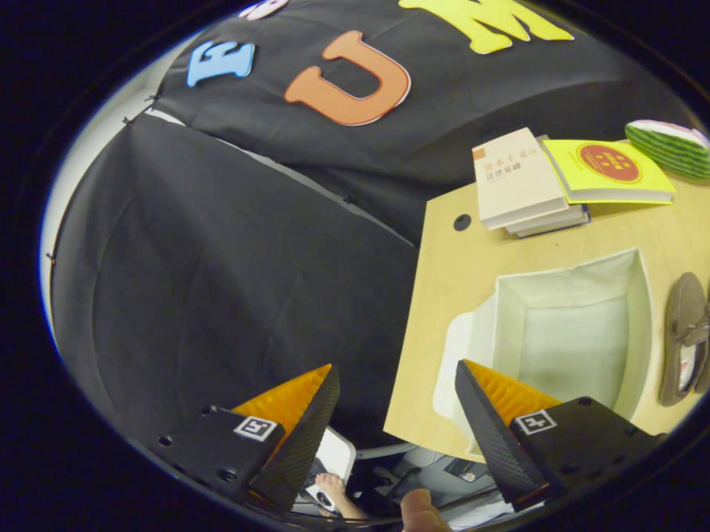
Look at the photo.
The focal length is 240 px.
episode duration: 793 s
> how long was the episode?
793 s
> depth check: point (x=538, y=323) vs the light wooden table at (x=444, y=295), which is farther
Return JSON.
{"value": "light wooden table at (x=444, y=295)"}
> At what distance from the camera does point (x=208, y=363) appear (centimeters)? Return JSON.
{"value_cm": 67.1}
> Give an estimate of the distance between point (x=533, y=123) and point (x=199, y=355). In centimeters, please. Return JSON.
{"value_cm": 129.0}
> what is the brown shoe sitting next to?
the open pale bin
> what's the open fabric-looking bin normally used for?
It's normally used for storing and organizing small items.
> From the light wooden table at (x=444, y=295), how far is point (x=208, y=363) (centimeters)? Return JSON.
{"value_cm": 81.3}
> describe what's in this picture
A fisheye view past two black and orange gripper jaws shows a light wooden table with books, an open pale bin, a brown shoe and a watermelon-patterned item, with black cloth and colorful letters behind.
